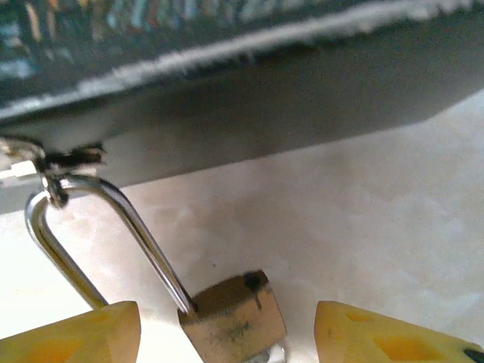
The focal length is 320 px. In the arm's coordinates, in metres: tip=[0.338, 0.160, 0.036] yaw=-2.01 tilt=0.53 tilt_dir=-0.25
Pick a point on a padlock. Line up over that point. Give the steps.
Padlock: at (233, 319)
Where the gripper would land: (229, 311)
Offset right in the picture: about 0.001 m
Offset up in the picture: about -0.003 m
Picture right, in the arm's axes = (cos(yaw), sin(yaw)) = (cos(-2.01), sin(-2.01)) = (-0.425, -0.905)
Picture up, in the arm's axes = (-sin(yaw), cos(yaw)) = (0.905, -0.425)
Move = offset right * picture right + offset up * picture up = 0.001 * (-0.425, -0.905) + (-0.003) * (0.905, -0.425) = (-0.003, 0.000) m
New position = tip + move = (0.338, 0.160) + (-0.003, 0.000) = (0.335, 0.160) m
Distance to move = sqrt((-0.003)^2 + 0.000^2) = 0.003 m
Lined up before moving (within 0.02 m)? 0.003 < 0.02, so yes
